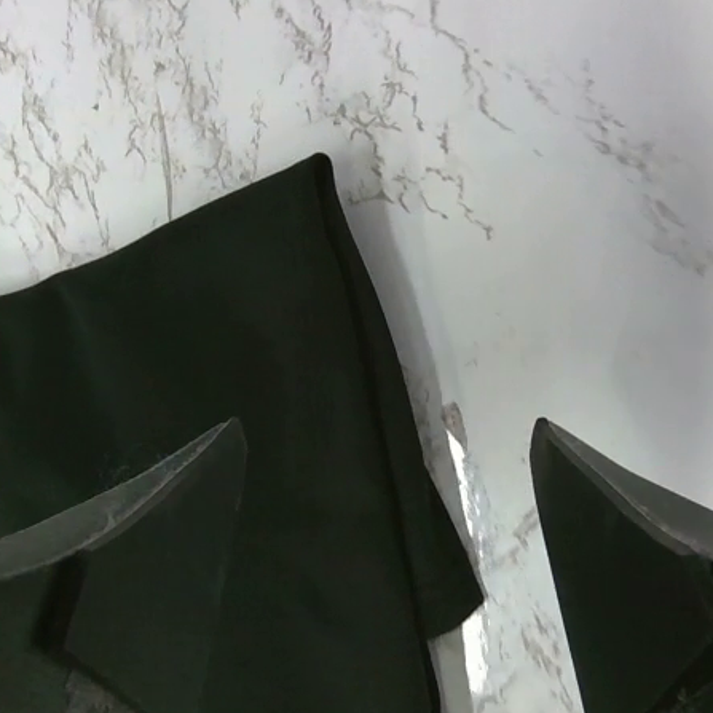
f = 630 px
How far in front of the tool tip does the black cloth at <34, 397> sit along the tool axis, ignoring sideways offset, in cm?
7.9 cm
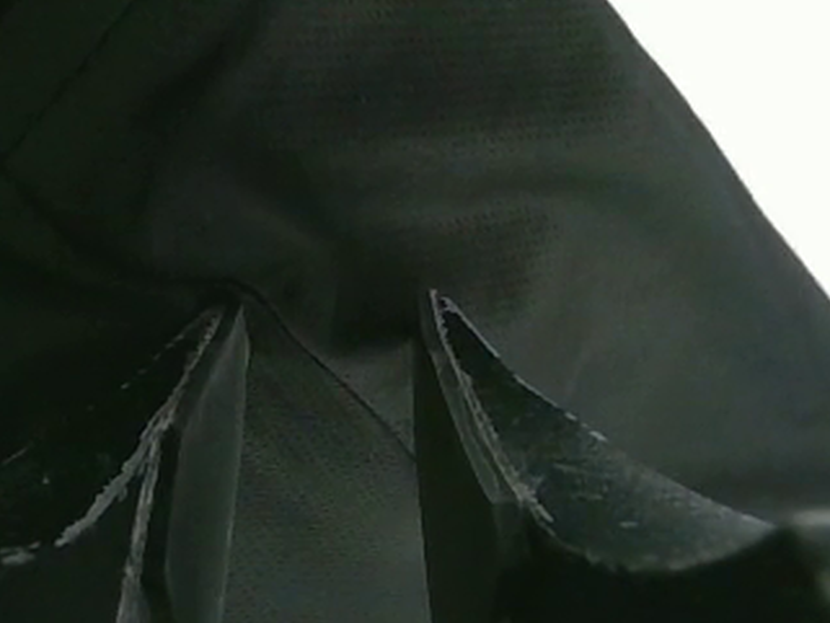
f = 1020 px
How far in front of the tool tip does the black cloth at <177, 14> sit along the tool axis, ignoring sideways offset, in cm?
2.4 cm
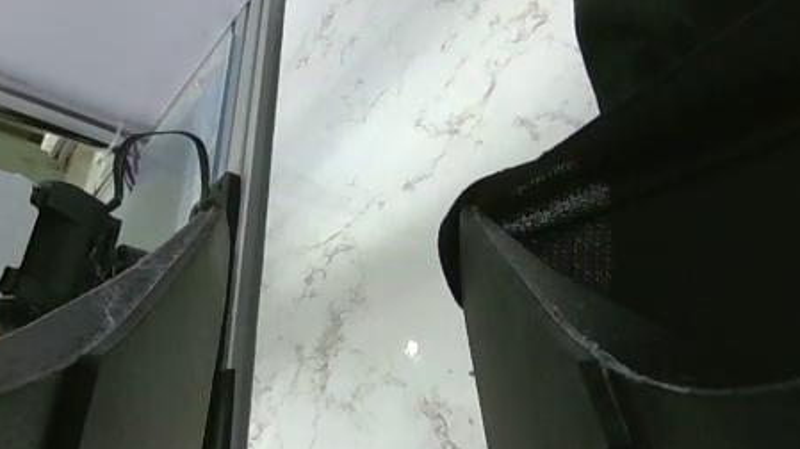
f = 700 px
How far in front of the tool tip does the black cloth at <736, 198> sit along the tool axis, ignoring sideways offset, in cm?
1.7 cm
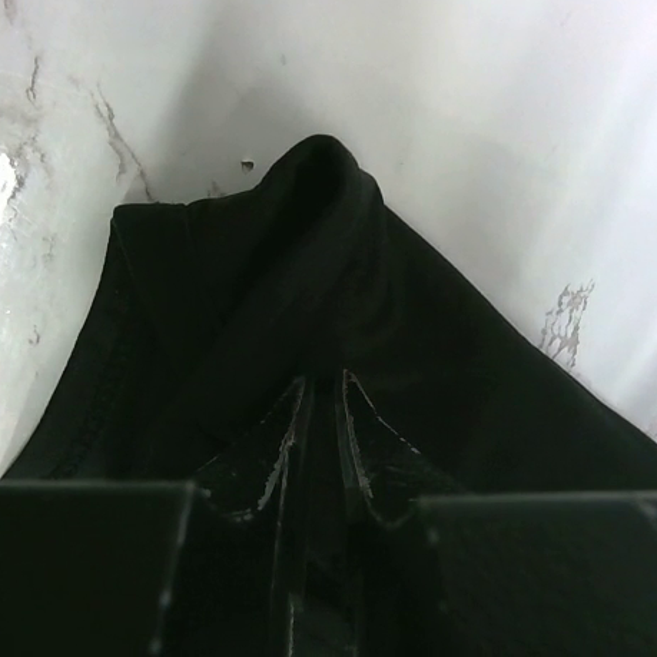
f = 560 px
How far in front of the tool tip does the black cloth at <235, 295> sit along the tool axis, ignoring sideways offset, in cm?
1.1 cm
